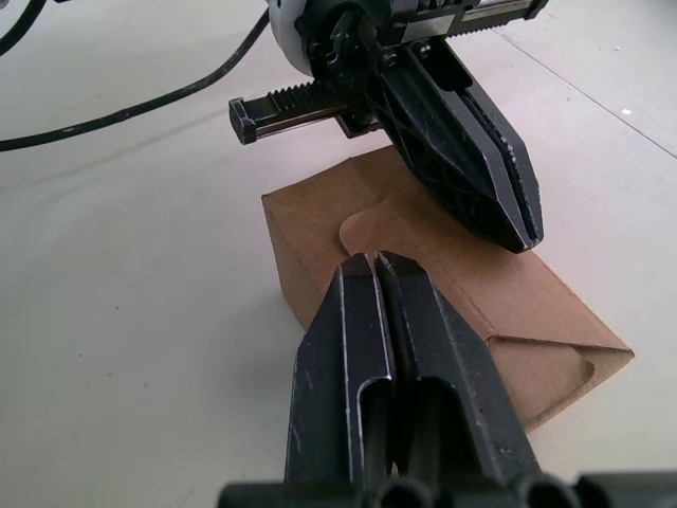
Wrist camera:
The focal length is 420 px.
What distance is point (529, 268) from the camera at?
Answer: 11.8 centimeters
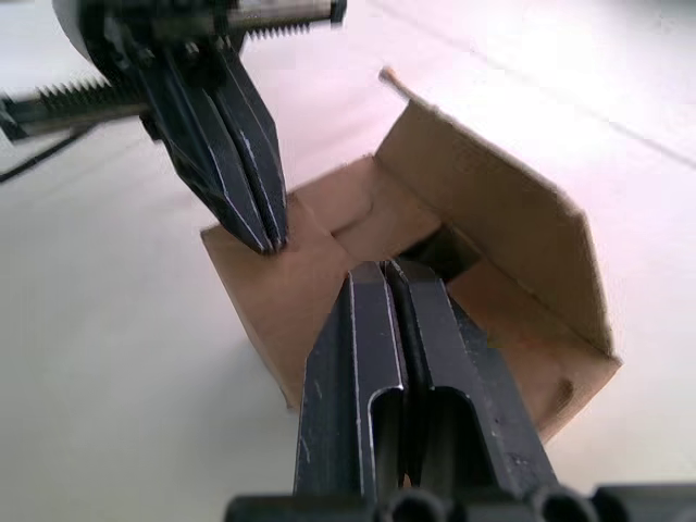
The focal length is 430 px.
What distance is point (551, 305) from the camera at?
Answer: 10.1 centimeters
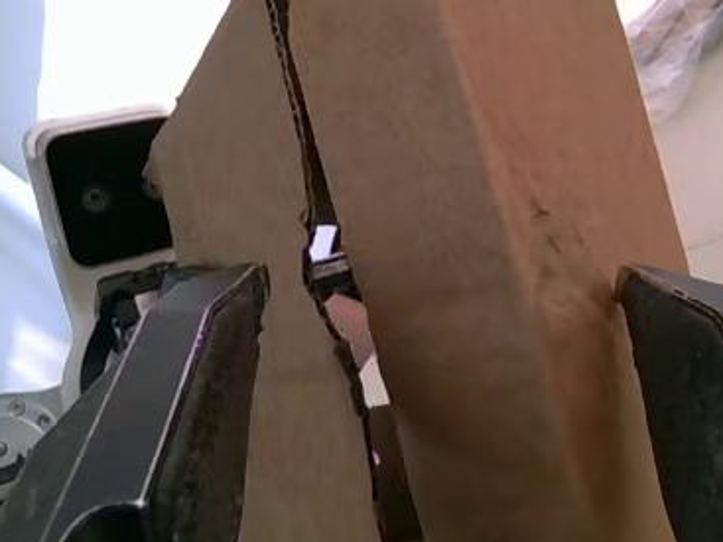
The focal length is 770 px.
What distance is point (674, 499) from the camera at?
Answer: 8.4 centimeters
